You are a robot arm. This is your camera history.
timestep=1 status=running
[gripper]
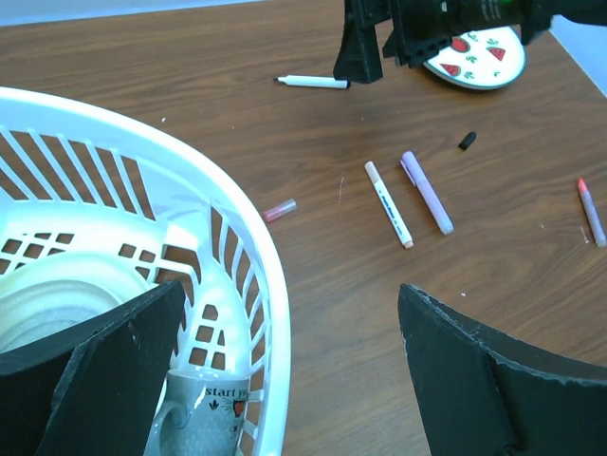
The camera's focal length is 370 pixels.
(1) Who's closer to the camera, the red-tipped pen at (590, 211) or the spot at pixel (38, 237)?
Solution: the spot at pixel (38, 237)
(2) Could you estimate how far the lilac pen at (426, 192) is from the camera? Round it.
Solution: 18 inches
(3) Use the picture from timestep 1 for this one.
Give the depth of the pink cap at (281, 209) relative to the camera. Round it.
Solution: 17 inches
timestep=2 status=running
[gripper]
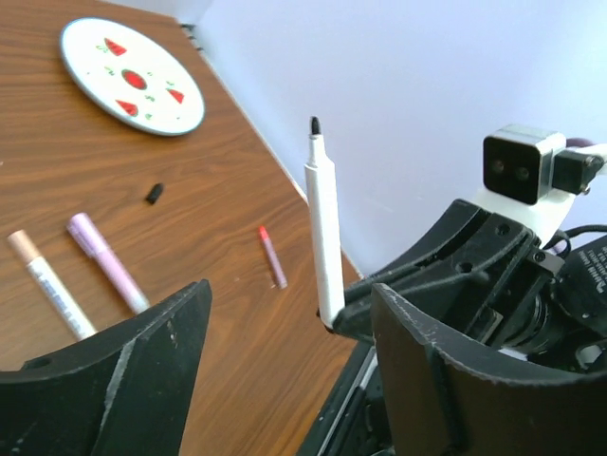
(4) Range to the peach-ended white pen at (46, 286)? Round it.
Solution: 13 inches
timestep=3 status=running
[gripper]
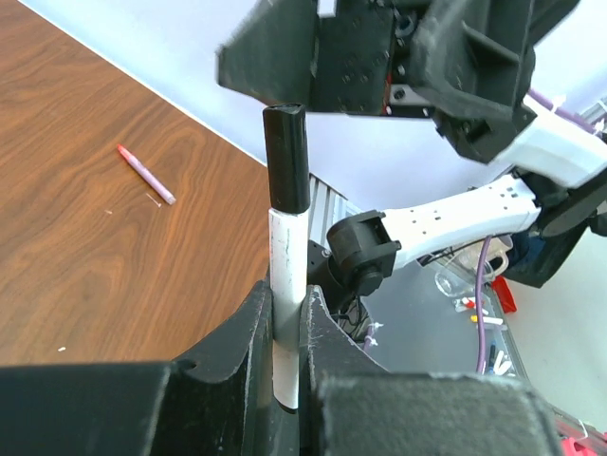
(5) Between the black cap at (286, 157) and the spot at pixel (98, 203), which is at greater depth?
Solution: the spot at pixel (98, 203)
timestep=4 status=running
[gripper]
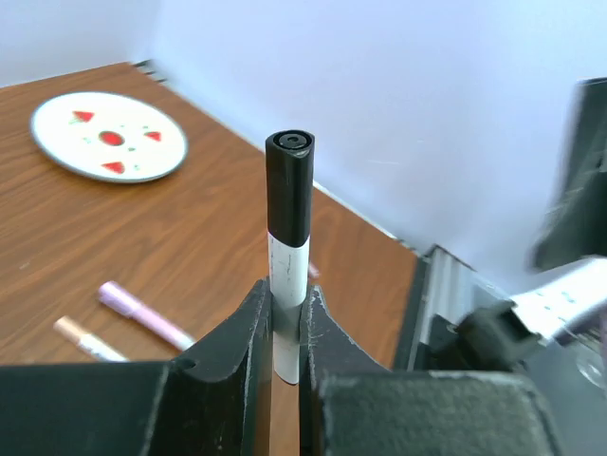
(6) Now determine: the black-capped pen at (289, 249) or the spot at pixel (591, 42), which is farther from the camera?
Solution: the spot at pixel (591, 42)
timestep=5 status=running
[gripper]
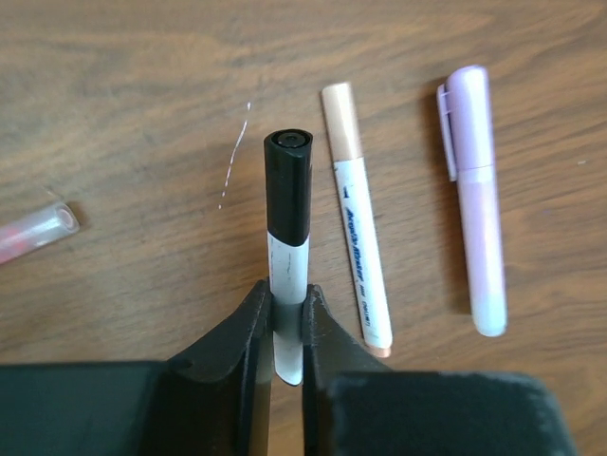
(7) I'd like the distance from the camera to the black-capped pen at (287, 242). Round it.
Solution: 4 inches
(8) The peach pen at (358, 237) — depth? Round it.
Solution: 6 inches
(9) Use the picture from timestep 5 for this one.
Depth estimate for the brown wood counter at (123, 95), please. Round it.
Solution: 6 inches
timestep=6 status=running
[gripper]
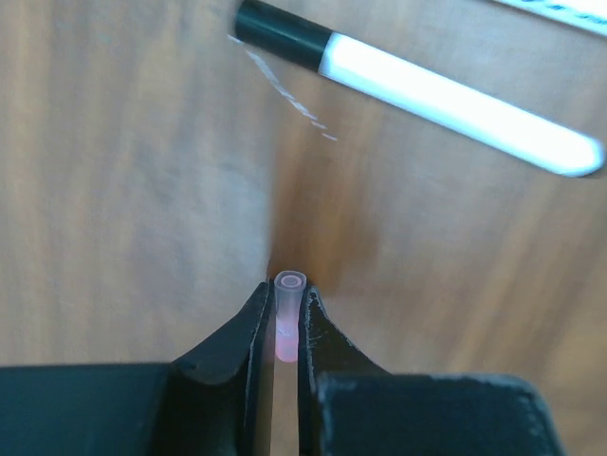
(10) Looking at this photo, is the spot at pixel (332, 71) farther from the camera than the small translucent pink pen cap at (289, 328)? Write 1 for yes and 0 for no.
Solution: 0
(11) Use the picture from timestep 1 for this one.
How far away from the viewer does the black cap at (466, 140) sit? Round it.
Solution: 21 inches
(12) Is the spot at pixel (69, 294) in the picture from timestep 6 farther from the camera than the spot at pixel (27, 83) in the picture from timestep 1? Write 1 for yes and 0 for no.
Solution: 0
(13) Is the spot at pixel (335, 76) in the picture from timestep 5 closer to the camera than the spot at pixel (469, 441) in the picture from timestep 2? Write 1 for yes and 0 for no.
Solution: 0
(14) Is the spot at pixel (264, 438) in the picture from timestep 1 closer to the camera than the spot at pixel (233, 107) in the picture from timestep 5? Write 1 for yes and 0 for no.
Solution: 0
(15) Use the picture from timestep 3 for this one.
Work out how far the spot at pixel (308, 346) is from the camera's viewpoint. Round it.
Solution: 3 inches
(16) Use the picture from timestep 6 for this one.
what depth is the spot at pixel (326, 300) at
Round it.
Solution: 6 inches
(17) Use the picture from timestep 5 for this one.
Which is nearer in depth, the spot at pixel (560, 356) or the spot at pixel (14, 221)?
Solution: the spot at pixel (14, 221)
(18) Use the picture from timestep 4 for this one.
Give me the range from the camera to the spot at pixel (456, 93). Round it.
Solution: 24 inches
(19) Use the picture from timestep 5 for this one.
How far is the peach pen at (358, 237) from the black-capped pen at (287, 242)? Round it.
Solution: 2 inches
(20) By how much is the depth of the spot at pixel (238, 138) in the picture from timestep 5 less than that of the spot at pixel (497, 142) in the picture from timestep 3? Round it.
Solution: 6 inches
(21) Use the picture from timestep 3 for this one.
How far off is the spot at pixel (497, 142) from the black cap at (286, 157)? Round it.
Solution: 10 inches
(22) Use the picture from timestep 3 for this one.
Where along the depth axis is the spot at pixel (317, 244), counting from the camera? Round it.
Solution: 24 inches
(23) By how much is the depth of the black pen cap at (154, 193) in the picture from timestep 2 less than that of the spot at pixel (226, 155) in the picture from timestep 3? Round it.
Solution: 7 inches
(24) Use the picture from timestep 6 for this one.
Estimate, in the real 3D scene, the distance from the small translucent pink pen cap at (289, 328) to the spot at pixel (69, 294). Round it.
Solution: 4 inches
